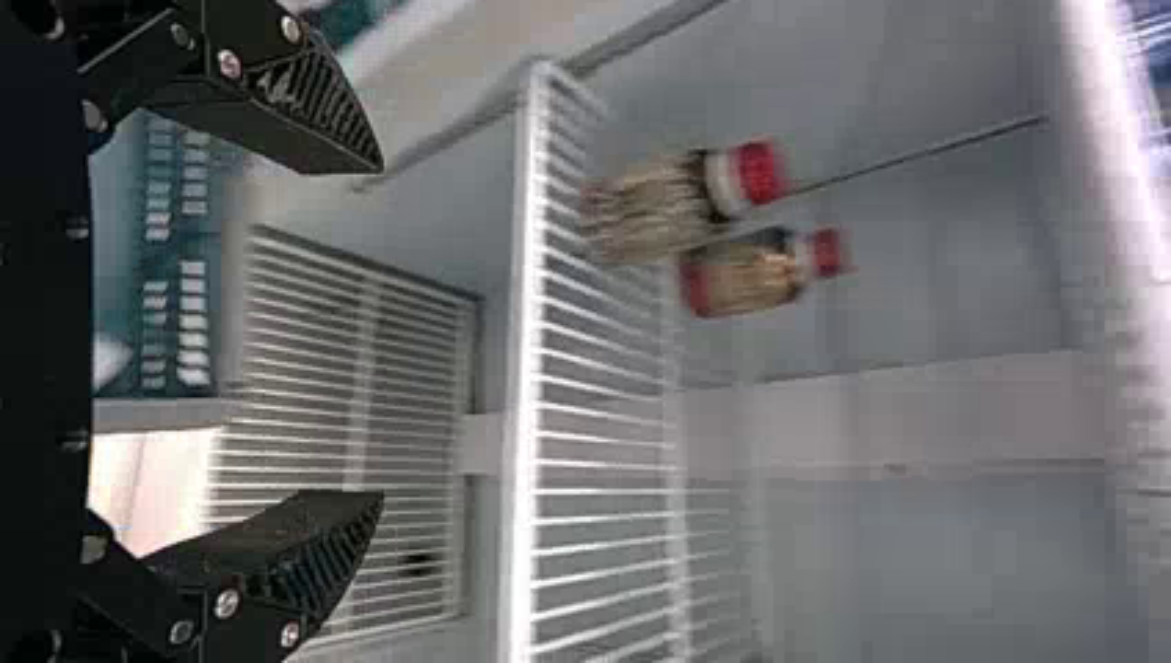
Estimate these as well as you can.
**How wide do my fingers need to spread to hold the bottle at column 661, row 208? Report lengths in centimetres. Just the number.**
5.5

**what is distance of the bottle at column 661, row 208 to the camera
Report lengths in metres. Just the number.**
0.378

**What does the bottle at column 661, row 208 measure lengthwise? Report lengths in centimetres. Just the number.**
13.3

